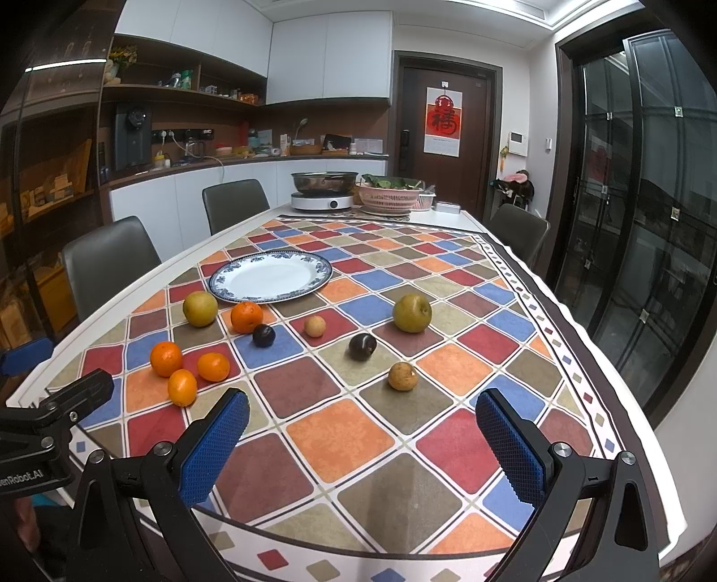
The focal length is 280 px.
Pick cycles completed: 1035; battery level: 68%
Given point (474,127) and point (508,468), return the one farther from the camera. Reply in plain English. Point (474,127) is more distant.
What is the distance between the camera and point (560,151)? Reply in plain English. 132.3 centimetres or so.
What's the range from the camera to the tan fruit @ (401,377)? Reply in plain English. I'd estimate 24.9 centimetres.
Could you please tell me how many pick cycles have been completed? 1035 pick cycles have been completed.
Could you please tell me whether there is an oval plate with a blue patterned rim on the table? Yes, there is an oval plate with a blue patterned rim on the table.
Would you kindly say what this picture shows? The picture shows a robot's gripper in front of a dining table with a colorful checkered cloth, on which fruits and a plate are laid out.
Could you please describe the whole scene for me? A table covered with a multicolored diamond-patterned cloth stands in a room with white cabinets and dark chairs. Orange, greenish, tan and dark round items are spread around a plate, with a pan and a pink basket of greens toward the far end. Black gripper fingers with blue pads are in the foreground, and a dark door with a red and white poster is in the background.
